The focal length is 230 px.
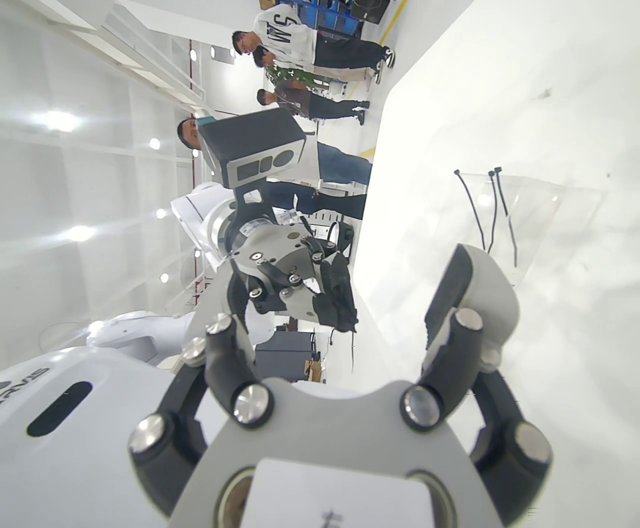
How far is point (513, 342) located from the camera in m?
0.21

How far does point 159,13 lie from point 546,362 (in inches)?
256.74

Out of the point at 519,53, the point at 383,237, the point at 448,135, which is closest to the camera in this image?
the point at 519,53

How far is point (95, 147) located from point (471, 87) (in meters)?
7.74

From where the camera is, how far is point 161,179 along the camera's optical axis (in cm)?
681.1

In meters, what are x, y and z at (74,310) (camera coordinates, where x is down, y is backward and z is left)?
(1.510, -5.322, 6.341)

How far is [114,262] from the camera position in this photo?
19.570ft

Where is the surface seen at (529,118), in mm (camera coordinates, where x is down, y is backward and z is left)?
(-131, -227, -194)

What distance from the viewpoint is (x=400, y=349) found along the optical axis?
0.41 metres

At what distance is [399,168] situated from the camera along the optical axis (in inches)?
19.99

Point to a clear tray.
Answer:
(560,215)

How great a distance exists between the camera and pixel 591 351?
6.31 inches

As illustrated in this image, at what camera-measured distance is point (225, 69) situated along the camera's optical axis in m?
7.17

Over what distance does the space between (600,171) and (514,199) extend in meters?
0.06

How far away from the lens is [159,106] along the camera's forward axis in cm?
647.8

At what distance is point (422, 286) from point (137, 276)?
8726 millimetres

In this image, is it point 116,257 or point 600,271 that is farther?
point 116,257

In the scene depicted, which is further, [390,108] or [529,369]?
[390,108]
